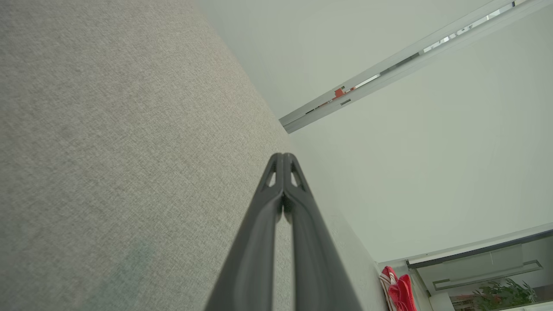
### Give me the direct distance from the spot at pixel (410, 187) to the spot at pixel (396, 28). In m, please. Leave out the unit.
0.625

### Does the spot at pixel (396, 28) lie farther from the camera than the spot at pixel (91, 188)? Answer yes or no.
Yes.

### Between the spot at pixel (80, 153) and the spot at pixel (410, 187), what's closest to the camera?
spot at pixel (80, 153)

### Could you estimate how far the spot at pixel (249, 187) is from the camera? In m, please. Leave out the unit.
0.259

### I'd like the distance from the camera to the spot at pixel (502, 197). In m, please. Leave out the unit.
0.837

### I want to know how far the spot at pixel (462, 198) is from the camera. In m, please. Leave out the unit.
0.874

